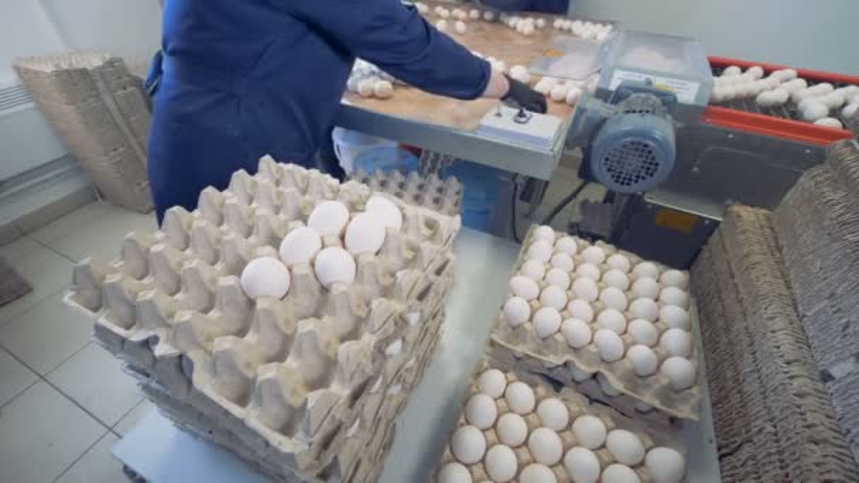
### Pick the nearer of the floor tile near (98,384) and the cardboard egg tray near (591,360). Use a full sentence.
Comparing the floor tile near (98,384) and the cardboard egg tray near (591,360), the smaller distance from the camera belongs to the cardboard egg tray.

### So how long's the pulp egg carton near (602,322)? Use a full sentence.
The span of the pulp egg carton near (602,322) along its longest direction is 293 mm.

### From the camera, how far is the pulp egg carton near (602,322)? Use a full sentence.
The camera's distance to the pulp egg carton near (602,322) comes out to 637 mm.

### I'd like the real length of the cardboard egg tray near (591,360), please. Use a full sentence.
Tip to tip, the cardboard egg tray near (591,360) measures about 289 mm.

